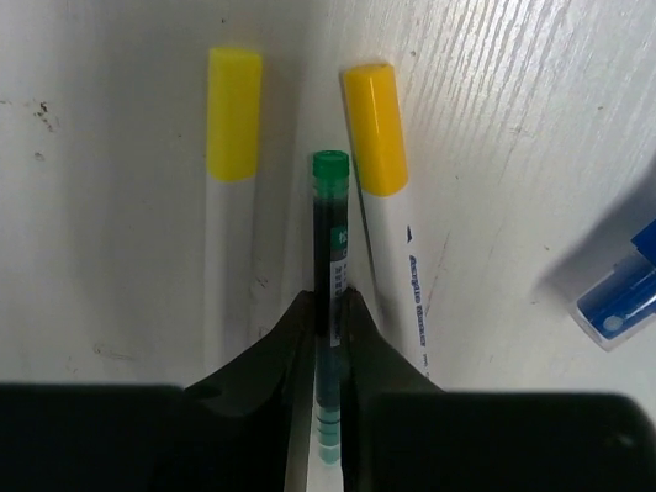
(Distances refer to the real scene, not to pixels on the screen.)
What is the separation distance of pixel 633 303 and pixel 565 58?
0.212 ft

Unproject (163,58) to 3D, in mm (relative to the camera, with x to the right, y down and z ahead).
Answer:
(-40, -45, 118)

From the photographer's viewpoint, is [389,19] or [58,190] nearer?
[389,19]

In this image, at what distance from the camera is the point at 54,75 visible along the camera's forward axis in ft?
0.398

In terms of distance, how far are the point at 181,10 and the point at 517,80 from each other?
0.081m

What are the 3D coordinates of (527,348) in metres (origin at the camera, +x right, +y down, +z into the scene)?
(0.065, 0.033, 0.154)

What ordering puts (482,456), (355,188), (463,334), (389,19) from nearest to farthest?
(482,456) < (389,19) < (355,188) < (463,334)

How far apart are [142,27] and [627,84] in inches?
4.63

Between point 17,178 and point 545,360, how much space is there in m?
0.168

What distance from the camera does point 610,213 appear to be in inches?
5.12

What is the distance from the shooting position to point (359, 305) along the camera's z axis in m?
0.127

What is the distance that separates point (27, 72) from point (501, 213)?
0.417 feet

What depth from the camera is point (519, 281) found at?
0.466ft

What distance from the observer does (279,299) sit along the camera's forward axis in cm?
14.8

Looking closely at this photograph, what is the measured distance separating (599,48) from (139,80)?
4.39 inches

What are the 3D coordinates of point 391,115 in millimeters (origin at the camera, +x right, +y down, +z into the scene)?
(16, -32, 117)

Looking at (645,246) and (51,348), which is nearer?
(645,246)

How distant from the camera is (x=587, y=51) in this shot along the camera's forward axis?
11.1cm

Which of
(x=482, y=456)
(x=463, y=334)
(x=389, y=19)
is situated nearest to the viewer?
(x=482, y=456)

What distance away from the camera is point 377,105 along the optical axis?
4.55 inches

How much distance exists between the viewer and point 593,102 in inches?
4.59

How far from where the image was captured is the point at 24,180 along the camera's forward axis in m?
0.136

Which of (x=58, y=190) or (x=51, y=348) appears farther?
(x=51, y=348)
